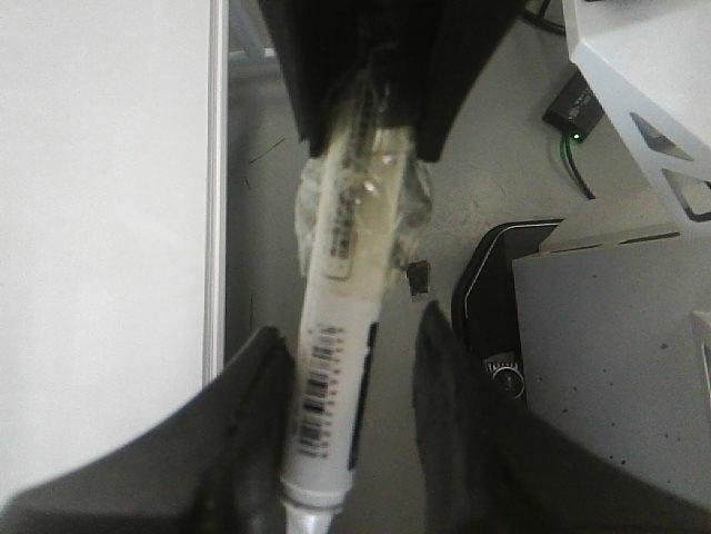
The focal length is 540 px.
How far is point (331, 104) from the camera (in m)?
0.10
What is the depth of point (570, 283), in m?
0.68
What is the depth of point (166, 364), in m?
0.37
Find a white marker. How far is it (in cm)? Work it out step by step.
Location: (369, 155)
Opposite edges: (303, 304), (377, 317)
Span in the image = sqrt((377 - 303)^2 + (317 - 304)^2) = 75 px
Real span: about 1.5 cm
Depth = focal length * real span / span in the image = 540 * 1.5 / 75 = 10.8 cm
